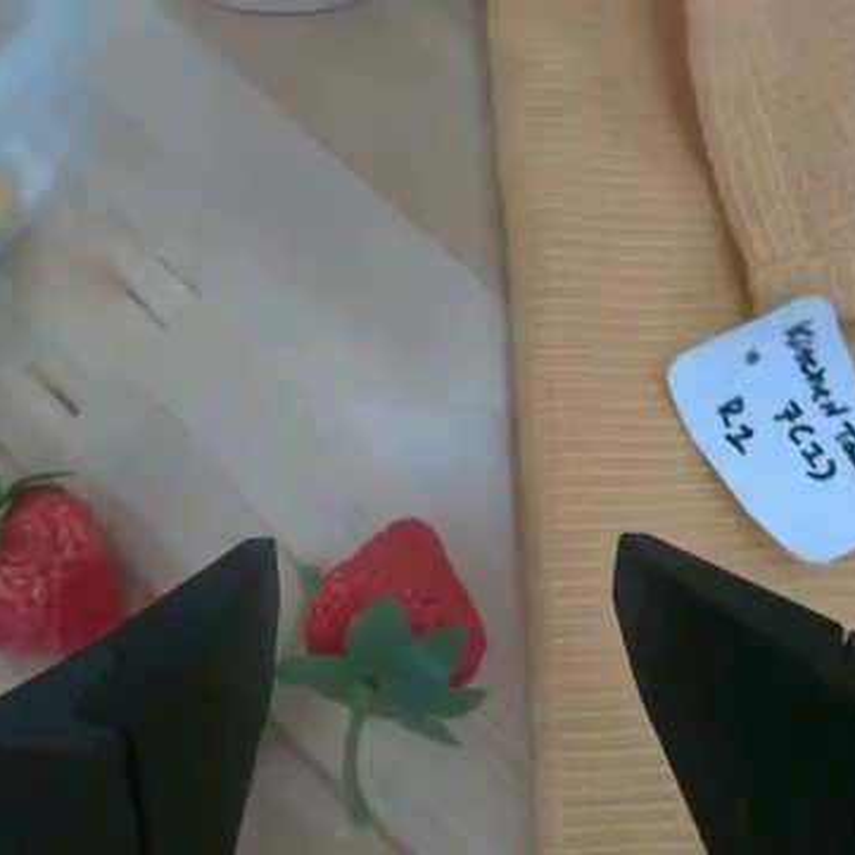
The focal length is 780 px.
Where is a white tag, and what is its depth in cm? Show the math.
Position in the image: (765, 388)
Opposite edges: (739, 328), (849, 549)
Size in the image = √((849 - 739)² + (549 - 328)²) = 247 px
True size ≈ 4.8 cm
Distance = focal length · true size / size in the image = 780 · 4.8 / 247 = 15.2 cm
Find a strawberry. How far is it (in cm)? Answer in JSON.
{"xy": [27, 602], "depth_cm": 13.5}
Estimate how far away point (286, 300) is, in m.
0.172
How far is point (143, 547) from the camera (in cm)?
16.2
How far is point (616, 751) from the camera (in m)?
0.143
